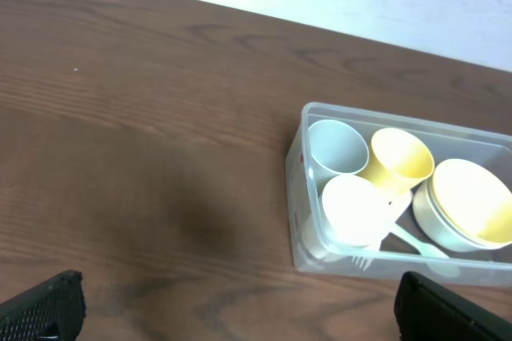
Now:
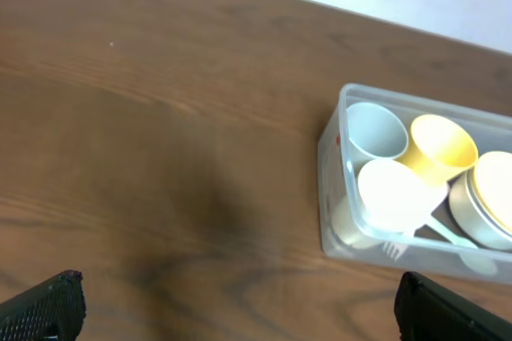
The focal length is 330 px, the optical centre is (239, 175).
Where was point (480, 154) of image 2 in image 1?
[436, 163]
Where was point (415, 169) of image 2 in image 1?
[376, 182]
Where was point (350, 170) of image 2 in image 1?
[314, 188]
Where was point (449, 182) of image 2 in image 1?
[412, 190]
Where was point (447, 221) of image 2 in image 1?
[411, 227]
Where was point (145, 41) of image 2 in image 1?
[110, 65]
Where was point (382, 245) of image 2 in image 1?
[351, 258]
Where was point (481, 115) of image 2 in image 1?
[436, 125]
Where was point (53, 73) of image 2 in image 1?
[15, 102]
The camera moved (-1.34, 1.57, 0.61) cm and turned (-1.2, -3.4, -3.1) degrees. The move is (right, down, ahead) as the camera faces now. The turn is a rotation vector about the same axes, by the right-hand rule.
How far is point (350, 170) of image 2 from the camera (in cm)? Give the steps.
In image 1: (314, 188)
Lens distortion: small
Without the rotation = (314, 188) rotated by (1.2, 3.4, 3.1) degrees = (334, 186)
Parallax in x = 334 − 350 = -16 px
Pixels from centre = 334 − 239 = 95 px
Depth = (focal length × move right − pixels from centre × move ahead) ÷ parallax = (330 × (-1.34) − 95 × 0.61) ÷ (-16) = (-442.2 − 57.95) ÷ (-16) = -500.15 ÷ (-16) = 31.3 cm
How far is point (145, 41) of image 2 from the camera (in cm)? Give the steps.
In image 1: (110, 65)
Lens distortion: small
Without the rotation = (110, 65) rotated by (1.2, 3.4, 3.1) degrees = (137, 53)
Parallax in y = 53 − 41 = 12 px
Pixels from centre = 53 − 175 = -122 px
Depth = (focal length × move down − pixels from centre × move ahead) ÷ parallax = (330 × 1.57 − (-122) × 0.61) ÷ 12 = (518.1 − (-74.42)) ÷ 12 = 592.52 ÷ 12 = 49.4 cm
